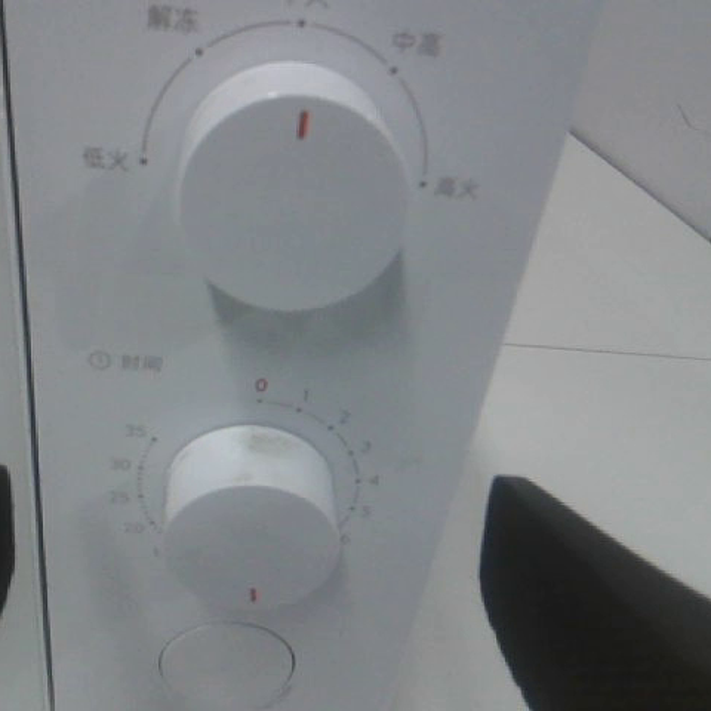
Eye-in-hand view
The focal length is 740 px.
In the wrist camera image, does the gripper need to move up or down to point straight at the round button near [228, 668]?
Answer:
Down
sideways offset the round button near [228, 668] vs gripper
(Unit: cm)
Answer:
Left: 1.1 centimetres
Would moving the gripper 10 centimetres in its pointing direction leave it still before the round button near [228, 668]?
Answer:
No
